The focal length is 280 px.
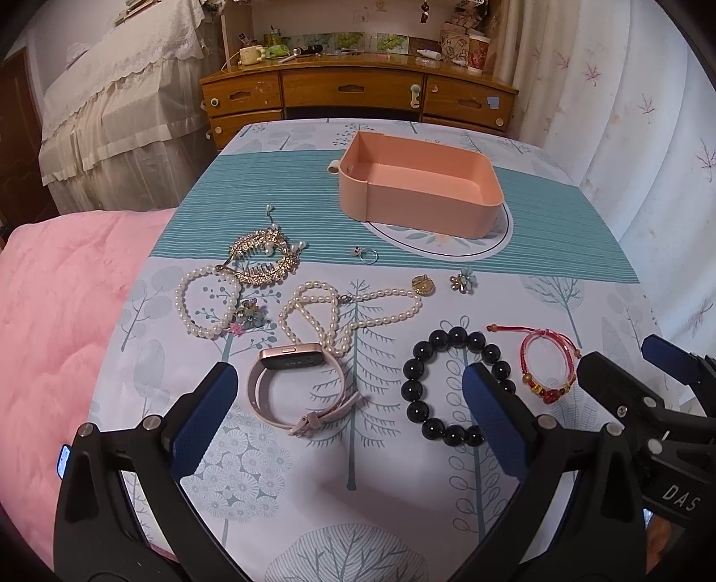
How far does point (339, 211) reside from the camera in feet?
0.97

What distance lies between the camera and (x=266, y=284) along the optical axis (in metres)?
0.23

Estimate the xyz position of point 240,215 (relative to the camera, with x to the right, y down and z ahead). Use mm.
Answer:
(-129, -76, 295)

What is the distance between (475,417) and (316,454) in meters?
0.11

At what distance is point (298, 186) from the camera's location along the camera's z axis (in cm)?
32.7

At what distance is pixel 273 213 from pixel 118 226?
0.54 m

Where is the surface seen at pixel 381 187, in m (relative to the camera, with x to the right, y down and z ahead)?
(0.028, -0.088, 0.246)

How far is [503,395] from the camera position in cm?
8.1

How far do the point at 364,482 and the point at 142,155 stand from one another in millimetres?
1397

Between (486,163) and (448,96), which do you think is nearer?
(486,163)

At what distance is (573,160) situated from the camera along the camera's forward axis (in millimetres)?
501

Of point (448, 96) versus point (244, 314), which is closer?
point (244, 314)

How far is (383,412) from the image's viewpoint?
0.17m

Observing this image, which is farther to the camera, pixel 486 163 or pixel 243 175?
pixel 243 175

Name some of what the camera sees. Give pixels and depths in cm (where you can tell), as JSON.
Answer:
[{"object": "empty pink box", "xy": [420, 188]}, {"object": "ring", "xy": [367, 255]}, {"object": "red string bracelet", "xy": [545, 366]}, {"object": "wooden desk", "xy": [358, 93], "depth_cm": 79.8}, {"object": "pearl necklace", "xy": [349, 313]}, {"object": "black bead bracelet", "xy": [452, 384]}]

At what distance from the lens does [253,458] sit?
148 millimetres

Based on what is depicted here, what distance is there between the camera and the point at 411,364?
18.1 cm

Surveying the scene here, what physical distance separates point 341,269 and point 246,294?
87 millimetres
